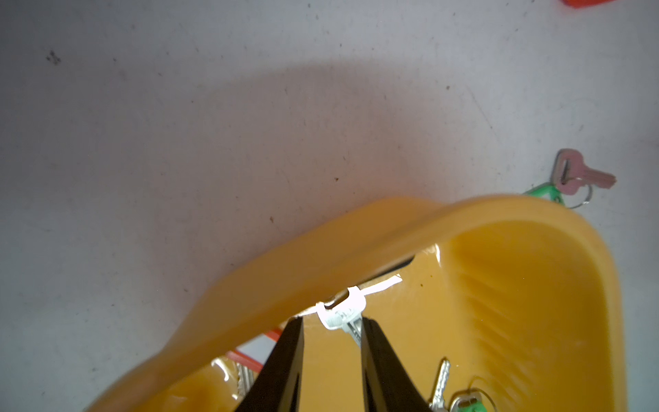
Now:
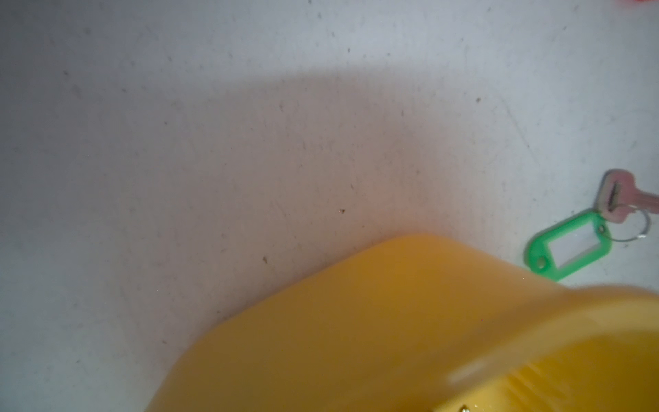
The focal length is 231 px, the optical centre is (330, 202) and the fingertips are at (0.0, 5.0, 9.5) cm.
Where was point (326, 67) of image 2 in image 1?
[322, 59]
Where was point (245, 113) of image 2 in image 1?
[257, 95]
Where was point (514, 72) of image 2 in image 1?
[477, 65]
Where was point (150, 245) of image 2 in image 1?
[176, 204]
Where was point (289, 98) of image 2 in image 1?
[292, 83]
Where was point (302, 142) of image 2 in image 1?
[303, 120]
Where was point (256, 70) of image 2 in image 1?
[266, 60]
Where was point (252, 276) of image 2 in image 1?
[261, 233]
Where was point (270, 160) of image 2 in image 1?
[277, 134]
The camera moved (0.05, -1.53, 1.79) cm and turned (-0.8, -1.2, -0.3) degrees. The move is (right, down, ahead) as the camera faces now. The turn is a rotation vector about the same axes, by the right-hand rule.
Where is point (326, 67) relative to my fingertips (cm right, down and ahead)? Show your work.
Match in image 1: (322, 59)
Lens distortion: small, but non-square pixels can throw off triangulation
Estimated depth: about 8.1 cm
Right of the camera: about -0.1 cm
Down from the camera: about -4.4 cm
From the fingertips = (right, down, depth) - fingertips = (-0.1, -4.4, 8.1) - (0.0, 5.0, 9.5) = (-0.1, -9.4, -1.4) cm
Between the fingers? no
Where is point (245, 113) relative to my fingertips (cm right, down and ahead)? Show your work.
Match in image 1: (257, 95)
Lens distortion: small, but non-square pixels can throw off triangulation
Estimated depth: about 7.9 cm
Right of the camera = (x - centre x) * depth / focal length = (245 - 330) * 7.9 / 231 = -2.9 cm
Down from the camera = (y - centre y) * depth / focal length = (113 - 202) * 7.9 / 231 = -3.0 cm
From the fingertips = (right, down, depth) - fingertips = (-2.9, -3.0, 7.9) - (0.0, 5.0, 9.5) = (-2.9, -8.0, -1.6) cm
Between the fingers? no
